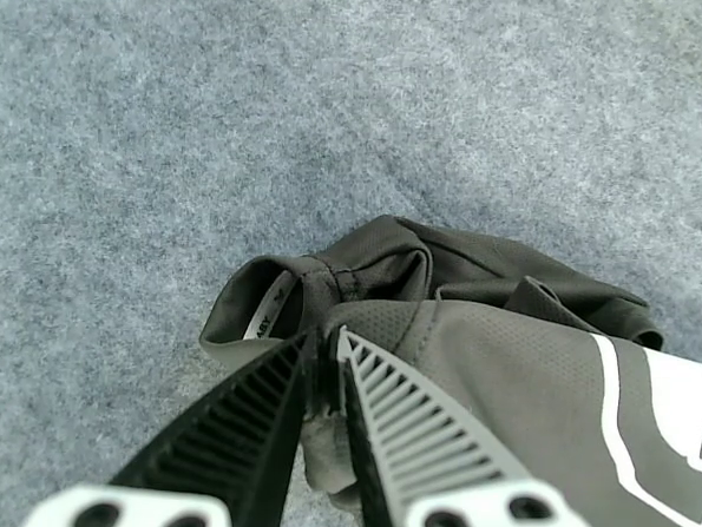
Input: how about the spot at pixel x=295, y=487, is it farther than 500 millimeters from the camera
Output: No.
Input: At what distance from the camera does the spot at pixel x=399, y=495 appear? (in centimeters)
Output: The depth is 8.0 centimeters.
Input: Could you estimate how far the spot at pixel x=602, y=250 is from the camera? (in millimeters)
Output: Approximately 223 millimeters.
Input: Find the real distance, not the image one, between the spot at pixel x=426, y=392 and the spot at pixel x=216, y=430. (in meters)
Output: My estimate is 0.040 meters.
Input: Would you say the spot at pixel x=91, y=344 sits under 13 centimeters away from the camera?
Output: No.
